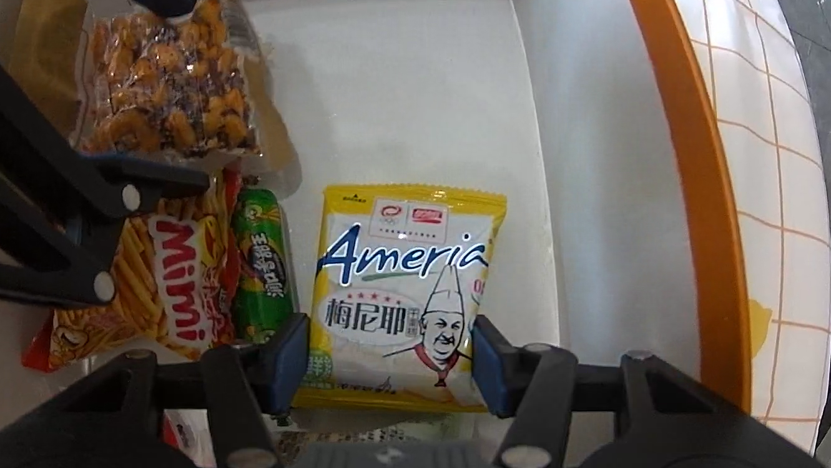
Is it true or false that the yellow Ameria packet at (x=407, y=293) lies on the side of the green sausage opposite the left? True
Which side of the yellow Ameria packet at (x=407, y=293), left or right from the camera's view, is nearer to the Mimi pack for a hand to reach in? Left
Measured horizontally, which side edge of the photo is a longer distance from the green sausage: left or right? Right
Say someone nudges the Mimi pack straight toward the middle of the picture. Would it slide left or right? Right
